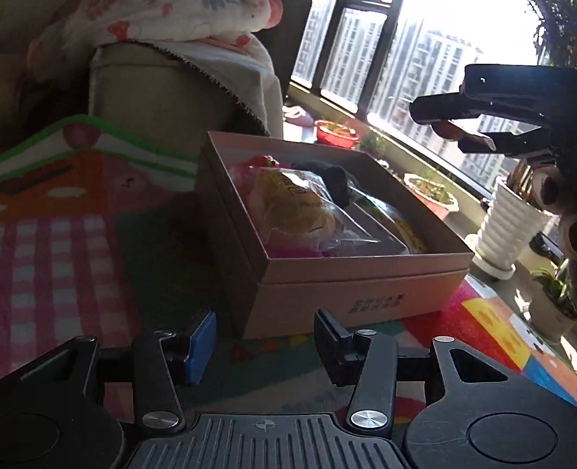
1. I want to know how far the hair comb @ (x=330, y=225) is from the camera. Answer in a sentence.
I can't see the hair comb here.
2. Do you have the pink cardboard box in sight? True or false?
True
3. What's the depth to the colourful play mat @ (x=3, y=260)? Answer in a sentence.
It's about 0.206 metres away.
